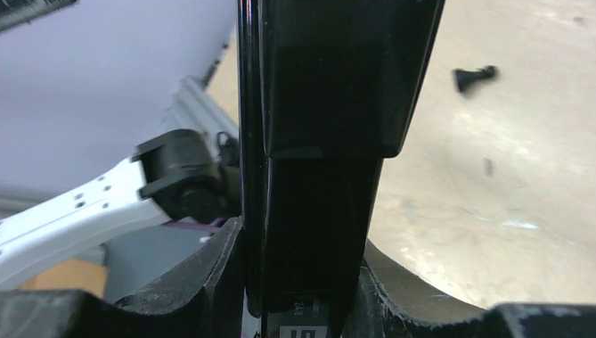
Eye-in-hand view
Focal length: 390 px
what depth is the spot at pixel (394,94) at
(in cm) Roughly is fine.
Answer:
7 centimeters
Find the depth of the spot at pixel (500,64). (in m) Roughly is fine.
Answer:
0.32 meters
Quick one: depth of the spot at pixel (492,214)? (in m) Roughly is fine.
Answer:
0.31 meters
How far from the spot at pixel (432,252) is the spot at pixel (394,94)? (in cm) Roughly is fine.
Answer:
29 centimeters
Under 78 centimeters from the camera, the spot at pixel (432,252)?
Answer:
yes
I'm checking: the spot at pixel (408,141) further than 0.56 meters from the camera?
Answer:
no
